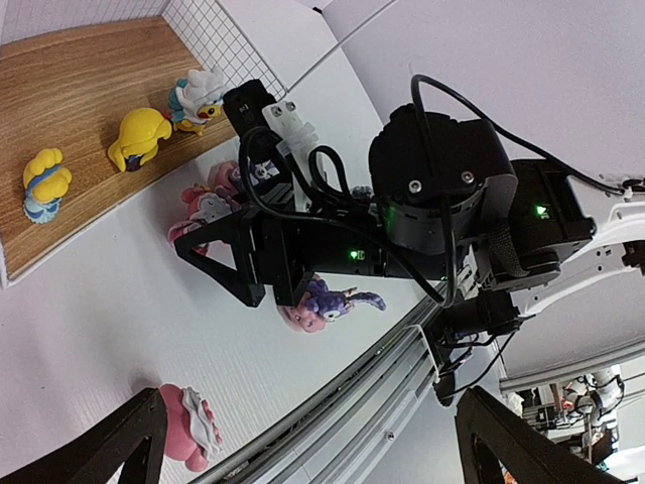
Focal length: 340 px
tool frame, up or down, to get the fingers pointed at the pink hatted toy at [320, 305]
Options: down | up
down
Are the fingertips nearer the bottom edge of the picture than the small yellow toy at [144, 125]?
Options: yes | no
yes
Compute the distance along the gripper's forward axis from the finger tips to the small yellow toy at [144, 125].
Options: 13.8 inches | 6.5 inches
6.5 inches
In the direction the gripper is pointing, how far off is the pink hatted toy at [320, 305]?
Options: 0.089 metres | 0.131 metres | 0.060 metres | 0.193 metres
0.193 metres
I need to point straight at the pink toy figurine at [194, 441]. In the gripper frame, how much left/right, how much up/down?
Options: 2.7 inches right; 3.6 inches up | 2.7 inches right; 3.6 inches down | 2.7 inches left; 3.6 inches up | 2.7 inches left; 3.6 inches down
2.7 inches left; 3.6 inches down
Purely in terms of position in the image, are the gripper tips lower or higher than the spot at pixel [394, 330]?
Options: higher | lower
lower
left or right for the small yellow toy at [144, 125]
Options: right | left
left
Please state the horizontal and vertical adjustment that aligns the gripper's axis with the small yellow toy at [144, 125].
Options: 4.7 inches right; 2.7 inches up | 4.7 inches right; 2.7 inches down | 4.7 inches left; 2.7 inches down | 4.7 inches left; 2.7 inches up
4.7 inches left; 2.7 inches up
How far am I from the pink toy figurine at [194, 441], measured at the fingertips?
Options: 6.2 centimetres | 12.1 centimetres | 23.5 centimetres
12.1 centimetres
